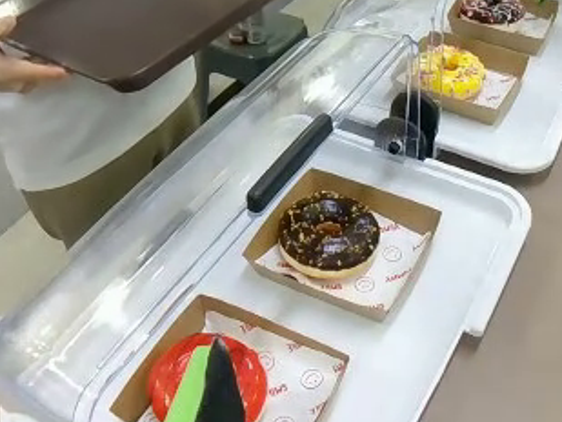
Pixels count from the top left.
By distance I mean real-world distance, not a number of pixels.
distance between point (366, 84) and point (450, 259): 7.7 in
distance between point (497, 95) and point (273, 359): 17.1 in
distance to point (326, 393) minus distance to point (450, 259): -3.4 in
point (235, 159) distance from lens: 17.6 in
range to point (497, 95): 29.8 in
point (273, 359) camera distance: 20.9 in
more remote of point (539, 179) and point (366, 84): Point (539, 179)
